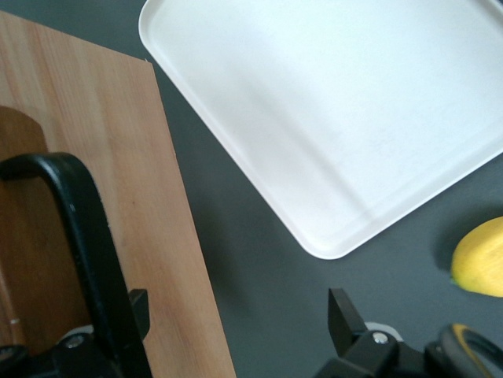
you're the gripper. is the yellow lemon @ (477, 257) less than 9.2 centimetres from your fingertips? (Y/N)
N
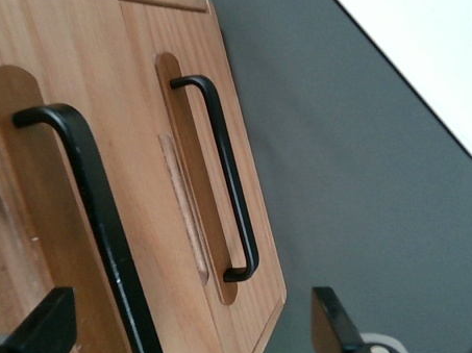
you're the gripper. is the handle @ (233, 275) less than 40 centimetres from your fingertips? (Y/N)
Y
